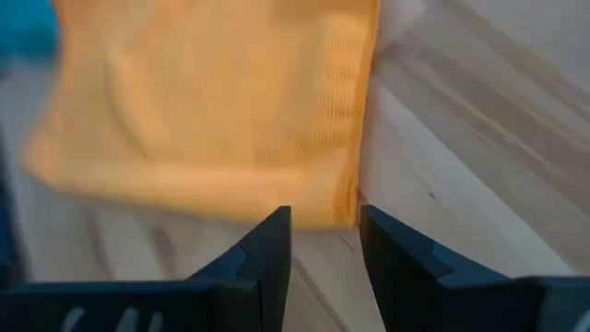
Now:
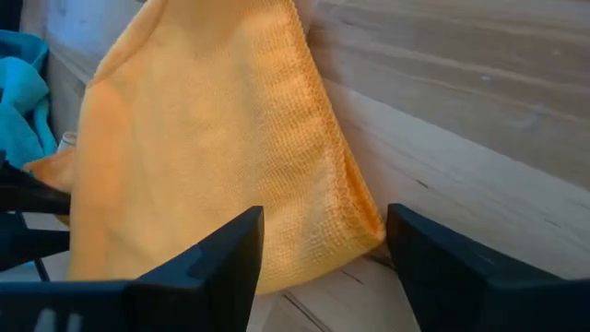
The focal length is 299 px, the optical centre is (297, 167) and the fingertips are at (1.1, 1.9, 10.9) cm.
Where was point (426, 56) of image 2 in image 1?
[470, 106]
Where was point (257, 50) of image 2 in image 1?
[330, 44]
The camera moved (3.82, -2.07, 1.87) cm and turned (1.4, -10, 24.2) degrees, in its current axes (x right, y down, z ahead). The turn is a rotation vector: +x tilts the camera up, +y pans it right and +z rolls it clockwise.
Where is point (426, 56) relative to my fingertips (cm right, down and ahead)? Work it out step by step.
Match in image 1: (470, 106)
Lens distortion: small
Corrected for the turn = (470, 106) rotated by (-1.4, 10, -24.2) degrees = (499, 23)
Parallax in x = 499 - 426 = 73 px
Pixels from centre = 499 - 297 = 202 px
Depth = (focal length · move right - pixels from centre · move ahead) / parallax = (299 · 3.82 - 202 · 1.87) / 73 = (1142.18 - 377.74) / 73 = 764.44 / 73 = 10.5 cm
Right of the camera = (x - centre x) · depth / focal length = (426 - 297) · 10.5 / 299 = 4.5 cm
Down from the camera = (y - centre y) · depth / focal length = (56 - 167) · 10.5 / 299 = -3.9 cm
From the fingertips = (right, down, depth) - fingertips = (4.5, -3.9, 10.5) - (1.1, 1.9, 10.9) = (3.4, -5.8, -0.4) cm
Between the fingers? no
